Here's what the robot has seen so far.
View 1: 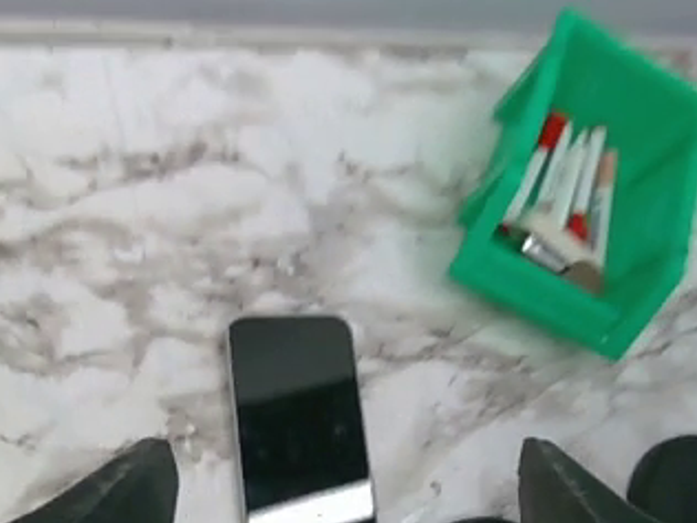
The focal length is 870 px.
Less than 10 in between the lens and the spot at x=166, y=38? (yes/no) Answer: No.
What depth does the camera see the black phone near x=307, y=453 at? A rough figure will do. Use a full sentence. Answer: The estimated depth of the black phone near x=307, y=453 from the camera is 18 in.
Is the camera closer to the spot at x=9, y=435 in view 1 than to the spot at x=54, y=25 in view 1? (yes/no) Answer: Yes.
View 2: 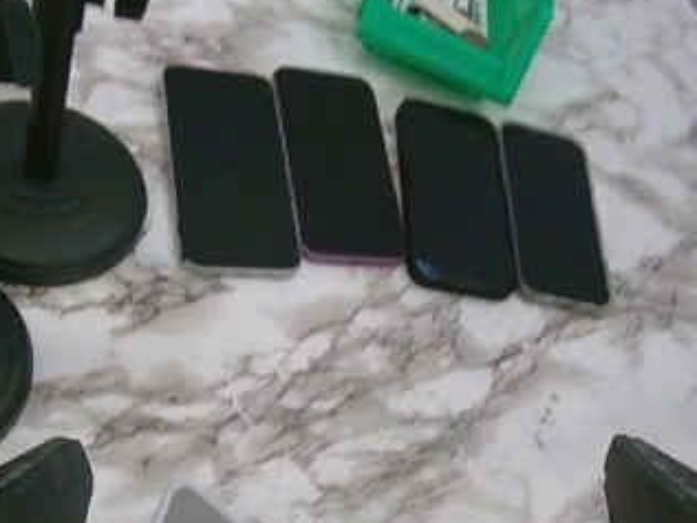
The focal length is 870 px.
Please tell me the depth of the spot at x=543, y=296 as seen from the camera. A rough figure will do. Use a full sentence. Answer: The camera depth at the spot at x=543, y=296 is 22 in.
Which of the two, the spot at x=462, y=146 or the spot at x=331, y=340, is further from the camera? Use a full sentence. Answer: Between the spot at x=462, y=146 and the spot at x=331, y=340, the one lying at greater depth is the spot at x=462, y=146.
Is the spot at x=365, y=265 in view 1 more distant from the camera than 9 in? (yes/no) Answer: Yes.
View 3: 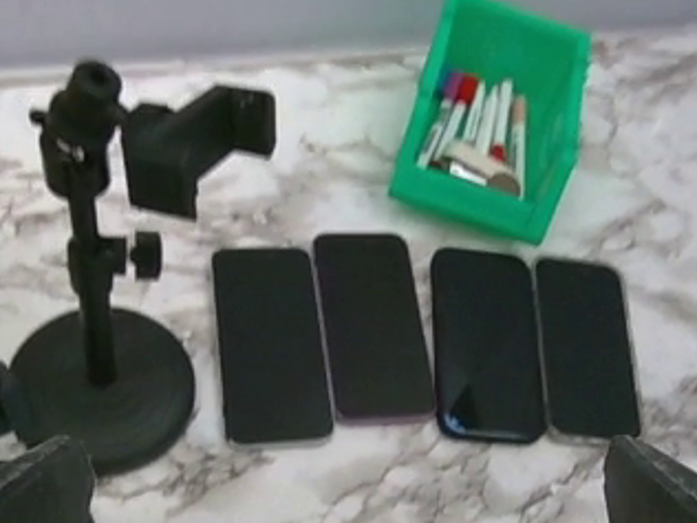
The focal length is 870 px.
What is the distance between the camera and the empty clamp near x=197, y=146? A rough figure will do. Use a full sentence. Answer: The empty clamp near x=197, y=146 is at a depth of 13 in.
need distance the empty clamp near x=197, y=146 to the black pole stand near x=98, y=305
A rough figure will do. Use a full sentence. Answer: The empty clamp near x=197, y=146 and the black pole stand near x=98, y=305 sit about 6 in from each other.
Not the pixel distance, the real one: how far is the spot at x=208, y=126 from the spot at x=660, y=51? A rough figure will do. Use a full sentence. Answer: Going straight from the spot at x=208, y=126 to the spot at x=660, y=51 covers 25 in.
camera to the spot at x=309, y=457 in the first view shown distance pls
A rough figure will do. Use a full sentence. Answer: From the look of it, the spot at x=309, y=457 in the first view shown is 18 in from the camera.
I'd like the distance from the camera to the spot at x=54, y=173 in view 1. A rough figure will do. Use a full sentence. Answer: The estimated depth of the spot at x=54, y=173 in view 1 from the camera is 19 in.
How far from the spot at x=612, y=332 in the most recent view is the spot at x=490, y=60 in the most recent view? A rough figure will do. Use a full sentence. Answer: The actual distance between the spot at x=490, y=60 in the most recent view and the spot at x=612, y=332 in the most recent view is close to 10 in.
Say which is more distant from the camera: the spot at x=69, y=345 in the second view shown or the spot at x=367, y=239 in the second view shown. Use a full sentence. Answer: Seen from the camera, of the spot at x=69, y=345 in the second view shown and the spot at x=367, y=239 in the second view shown the further one is the spot at x=367, y=239 in the second view shown.
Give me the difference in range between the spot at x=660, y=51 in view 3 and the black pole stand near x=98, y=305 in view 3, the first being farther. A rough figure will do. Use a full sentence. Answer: The camera's distance to the spot at x=660, y=51 in view 3 is greater than its distance to the black pole stand near x=98, y=305 in view 3 by 15 in.
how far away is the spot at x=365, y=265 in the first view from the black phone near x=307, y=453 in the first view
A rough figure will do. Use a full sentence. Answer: The black phone near x=307, y=453 in the first view and the spot at x=365, y=265 in the first view sit about 5 in from each other.
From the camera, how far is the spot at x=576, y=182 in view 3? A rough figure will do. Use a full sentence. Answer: The distance between the lens and the spot at x=576, y=182 in view 3 is 28 in.
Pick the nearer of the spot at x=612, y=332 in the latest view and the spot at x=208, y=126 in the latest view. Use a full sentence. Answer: Depth-wise, of the spot at x=612, y=332 in the latest view and the spot at x=208, y=126 in the latest view, the nearer is the spot at x=208, y=126 in the latest view.
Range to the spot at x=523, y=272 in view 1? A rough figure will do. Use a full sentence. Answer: From the look of it, the spot at x=523, y=272 in view 1 is 20 in from the camera.
